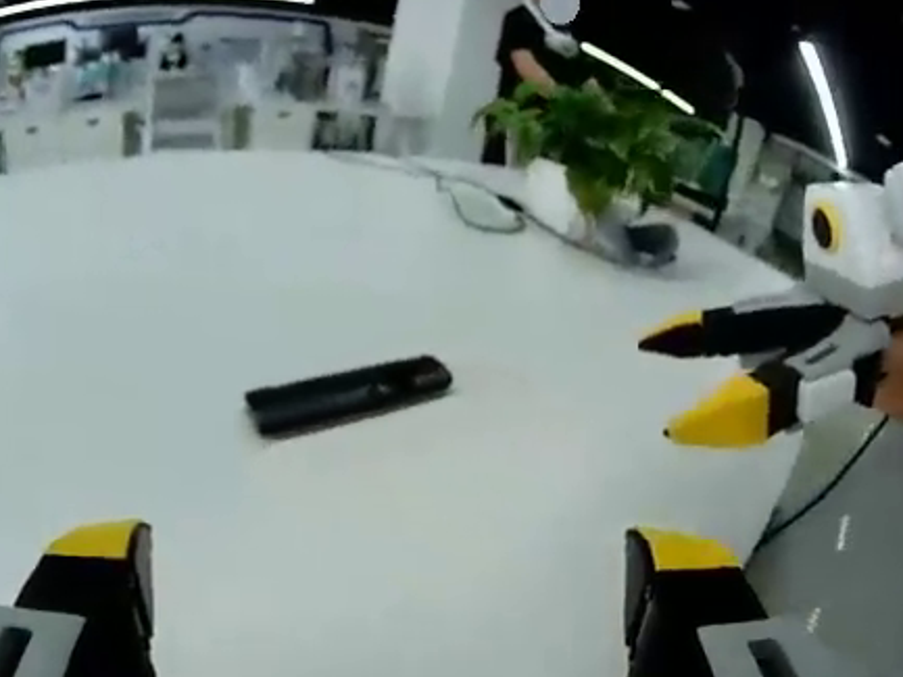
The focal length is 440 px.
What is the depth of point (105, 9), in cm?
294.1
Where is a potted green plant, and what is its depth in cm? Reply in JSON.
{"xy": [605, 138], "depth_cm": 62.1}
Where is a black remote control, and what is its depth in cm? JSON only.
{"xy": [349, 394], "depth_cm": 29.2}
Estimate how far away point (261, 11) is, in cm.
362.6
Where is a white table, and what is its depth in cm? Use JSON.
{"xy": [80, 292], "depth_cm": 36.0}
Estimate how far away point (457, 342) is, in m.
0.392
